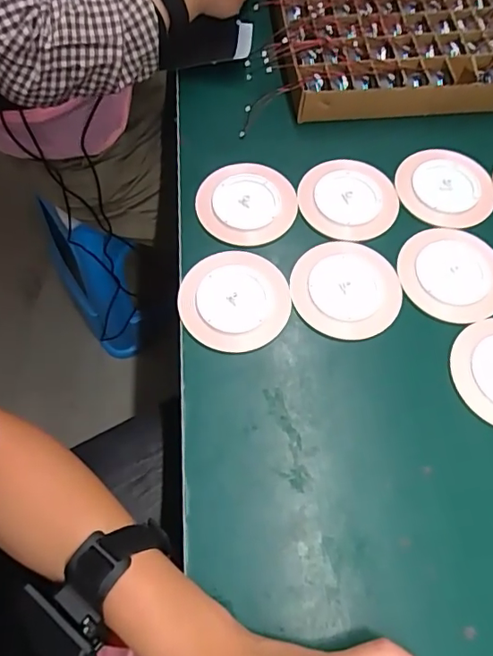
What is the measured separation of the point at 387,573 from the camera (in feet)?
1.232

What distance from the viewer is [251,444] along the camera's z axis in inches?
16.13

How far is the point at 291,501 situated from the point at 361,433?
80 millimetres

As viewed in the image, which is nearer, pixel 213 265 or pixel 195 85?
pixel 213 265

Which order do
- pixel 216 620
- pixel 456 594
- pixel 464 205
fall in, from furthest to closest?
1. pixel 464 205
2. pixel 456 594
3. pixel 216 620

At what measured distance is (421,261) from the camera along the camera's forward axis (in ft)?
1.561

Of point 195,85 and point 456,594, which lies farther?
point 195,85

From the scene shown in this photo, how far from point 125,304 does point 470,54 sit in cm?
75.1

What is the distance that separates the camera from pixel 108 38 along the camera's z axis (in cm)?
46.3

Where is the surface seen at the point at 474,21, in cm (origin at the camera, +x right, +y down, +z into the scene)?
(27.2, -36.6, 58.4)

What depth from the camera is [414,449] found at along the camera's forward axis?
16.19 inches

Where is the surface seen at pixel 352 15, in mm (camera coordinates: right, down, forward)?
(127, -374, 583)

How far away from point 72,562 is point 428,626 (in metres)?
0.251

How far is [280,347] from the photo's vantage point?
44.5 cm

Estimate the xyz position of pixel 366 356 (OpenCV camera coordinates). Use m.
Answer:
(0.106, 0.024, 0.443)

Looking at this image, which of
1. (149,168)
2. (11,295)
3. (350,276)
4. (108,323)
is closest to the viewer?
(350,276)

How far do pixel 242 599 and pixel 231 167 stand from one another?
39.9 centimetres

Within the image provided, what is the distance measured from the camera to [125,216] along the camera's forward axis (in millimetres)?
777

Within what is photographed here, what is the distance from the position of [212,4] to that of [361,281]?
354mm

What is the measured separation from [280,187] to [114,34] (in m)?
0.216

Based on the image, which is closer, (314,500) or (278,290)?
(314,500)

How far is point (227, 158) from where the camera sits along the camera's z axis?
54.0cm

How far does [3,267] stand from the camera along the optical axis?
4.175ft
